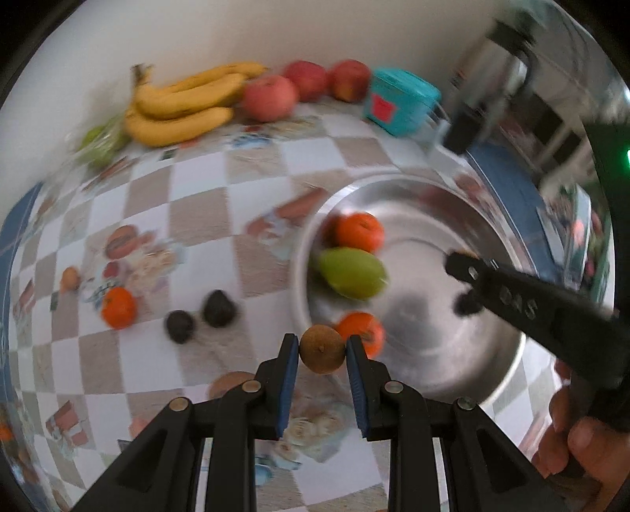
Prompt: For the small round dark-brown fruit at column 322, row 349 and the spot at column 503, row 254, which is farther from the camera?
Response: The spot at column 503, row 254

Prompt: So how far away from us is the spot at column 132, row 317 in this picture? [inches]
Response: 6.4 inches

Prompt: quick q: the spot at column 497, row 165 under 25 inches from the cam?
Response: Yes

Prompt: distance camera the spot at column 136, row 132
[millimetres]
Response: 217 millimetres

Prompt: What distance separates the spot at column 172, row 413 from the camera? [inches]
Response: 2.4 inches

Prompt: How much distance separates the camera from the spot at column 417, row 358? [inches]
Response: 7.4 inches

